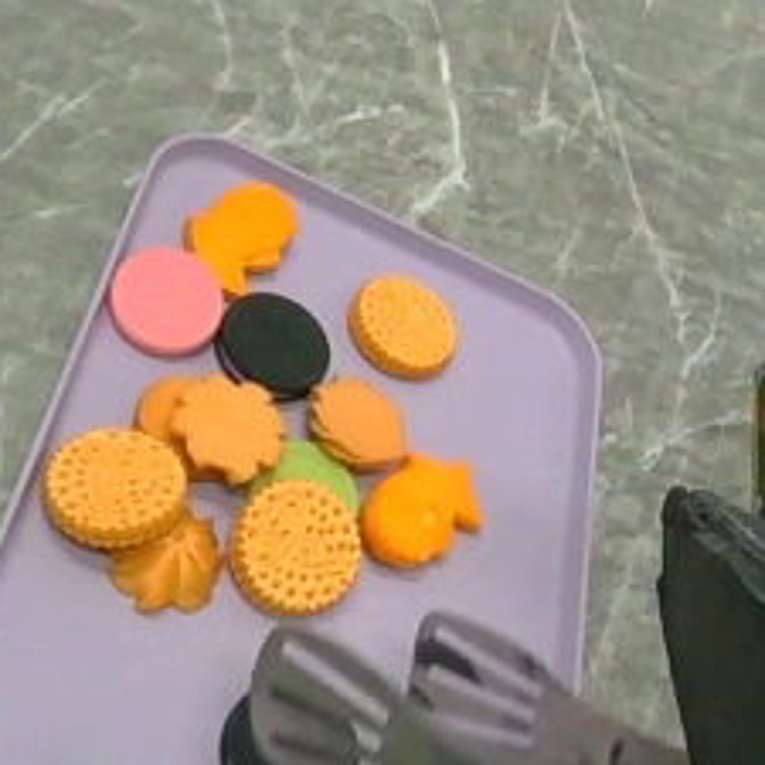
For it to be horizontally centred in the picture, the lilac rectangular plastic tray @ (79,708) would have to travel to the right.
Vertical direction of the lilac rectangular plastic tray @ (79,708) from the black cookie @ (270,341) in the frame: down
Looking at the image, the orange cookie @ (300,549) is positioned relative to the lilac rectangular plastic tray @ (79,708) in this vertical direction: up.
